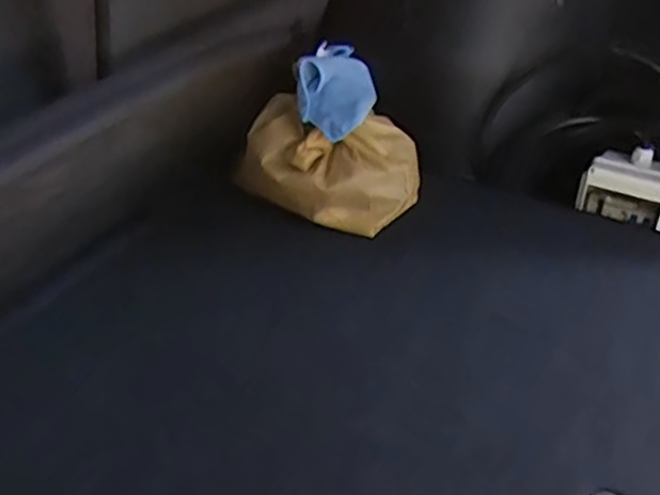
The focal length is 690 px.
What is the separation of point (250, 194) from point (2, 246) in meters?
0.349

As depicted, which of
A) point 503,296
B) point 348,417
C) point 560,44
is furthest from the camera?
point 560,44

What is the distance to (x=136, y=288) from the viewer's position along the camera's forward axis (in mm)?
940

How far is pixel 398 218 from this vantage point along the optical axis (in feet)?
3.208

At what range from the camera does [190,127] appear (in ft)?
3.062

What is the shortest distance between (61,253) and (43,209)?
0.265ft

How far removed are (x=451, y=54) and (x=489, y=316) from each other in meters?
0.414

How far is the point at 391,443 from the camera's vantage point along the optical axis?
690mm

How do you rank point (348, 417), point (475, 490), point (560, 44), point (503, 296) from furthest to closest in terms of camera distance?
point (560, 44) > point (503, 296) > point (348, 417) > point (475, 490)

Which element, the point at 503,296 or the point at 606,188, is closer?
the point at 503,296

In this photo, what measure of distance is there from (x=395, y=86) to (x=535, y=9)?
0.226 metres

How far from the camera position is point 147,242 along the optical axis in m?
0.947

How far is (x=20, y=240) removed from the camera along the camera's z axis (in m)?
0.810

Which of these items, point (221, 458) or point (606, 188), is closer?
point (221, 458)

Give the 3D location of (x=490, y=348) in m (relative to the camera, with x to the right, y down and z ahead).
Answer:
(0.179, 0.113, 0.765)

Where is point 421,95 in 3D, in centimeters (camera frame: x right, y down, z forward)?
(13.9, -23.1, 104.0)

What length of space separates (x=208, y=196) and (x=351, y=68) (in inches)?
10.91

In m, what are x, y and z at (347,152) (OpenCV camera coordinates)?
(0.025, -0.133, 0.956)

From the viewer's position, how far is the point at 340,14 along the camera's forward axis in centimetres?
103.9

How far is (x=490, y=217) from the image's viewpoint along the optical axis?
0.971 meters

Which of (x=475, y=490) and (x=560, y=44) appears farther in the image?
(x=560, y=44)

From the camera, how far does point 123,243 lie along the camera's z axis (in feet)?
3.057

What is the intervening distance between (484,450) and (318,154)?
47.5 cm
